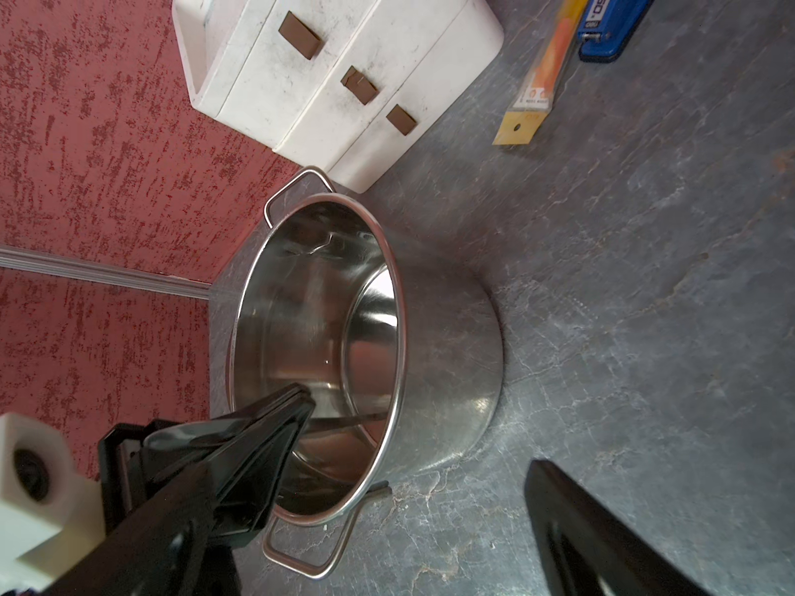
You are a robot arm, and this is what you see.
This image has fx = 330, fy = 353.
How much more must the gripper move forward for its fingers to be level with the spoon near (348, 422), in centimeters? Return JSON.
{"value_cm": 25.5}
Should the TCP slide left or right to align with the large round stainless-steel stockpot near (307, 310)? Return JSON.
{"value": "left"}
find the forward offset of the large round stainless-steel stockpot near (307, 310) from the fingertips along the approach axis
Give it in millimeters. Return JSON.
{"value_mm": 320}
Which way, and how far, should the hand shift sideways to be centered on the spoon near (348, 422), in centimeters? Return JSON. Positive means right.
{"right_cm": -2.4}
